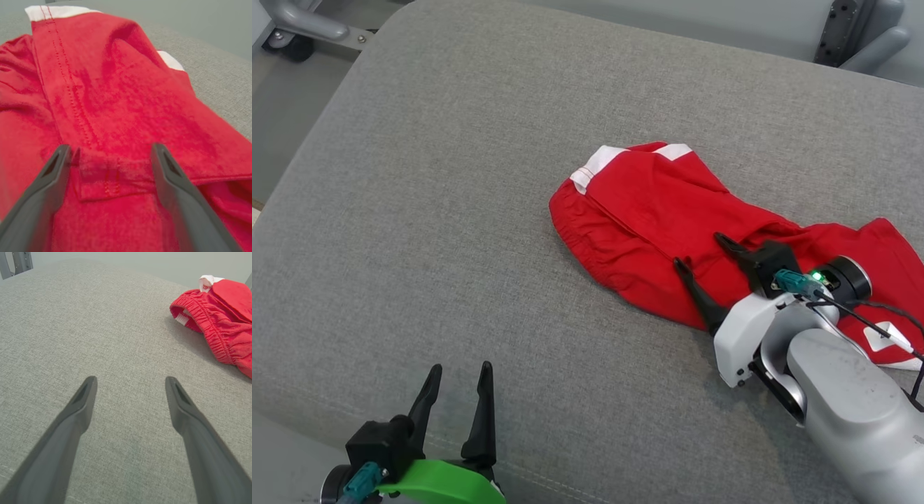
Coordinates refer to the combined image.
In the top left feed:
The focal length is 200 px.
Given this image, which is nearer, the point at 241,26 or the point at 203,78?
the point at 203,78

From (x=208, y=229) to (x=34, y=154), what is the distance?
0.267ft

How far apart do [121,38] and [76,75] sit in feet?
0.145

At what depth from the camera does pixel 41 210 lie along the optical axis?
67 millimetres

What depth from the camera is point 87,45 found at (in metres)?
0.136

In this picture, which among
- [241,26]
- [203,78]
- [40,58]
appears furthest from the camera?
[241,26]

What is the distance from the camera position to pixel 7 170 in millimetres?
94

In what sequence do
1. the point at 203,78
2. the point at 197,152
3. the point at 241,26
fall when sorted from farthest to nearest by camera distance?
the point at 241,26 → the point at 203,78 → the point at 197,152

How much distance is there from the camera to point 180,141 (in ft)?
0.361

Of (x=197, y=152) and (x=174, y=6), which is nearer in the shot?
(x=197, y=152)

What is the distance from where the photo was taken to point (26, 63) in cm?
13.9

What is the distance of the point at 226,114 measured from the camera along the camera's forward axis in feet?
0.613

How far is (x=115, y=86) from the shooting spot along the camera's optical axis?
126 millimetres

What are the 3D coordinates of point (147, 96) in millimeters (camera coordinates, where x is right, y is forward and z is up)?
(13, 122, 17)

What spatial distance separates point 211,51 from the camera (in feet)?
0.965

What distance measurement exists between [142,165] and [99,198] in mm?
25

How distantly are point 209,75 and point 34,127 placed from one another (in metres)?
0.193

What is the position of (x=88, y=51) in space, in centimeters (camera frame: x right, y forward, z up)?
(-2.5, 13.4, 4.8)

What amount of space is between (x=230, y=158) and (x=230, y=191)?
20 millimetres

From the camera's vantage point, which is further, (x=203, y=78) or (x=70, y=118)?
(x=203, y=78)

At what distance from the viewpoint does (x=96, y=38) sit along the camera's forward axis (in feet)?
0.452

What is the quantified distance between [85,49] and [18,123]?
0.211 ft

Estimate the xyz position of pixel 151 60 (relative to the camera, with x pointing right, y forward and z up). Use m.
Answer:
(0.016, 0.135, 0.041)
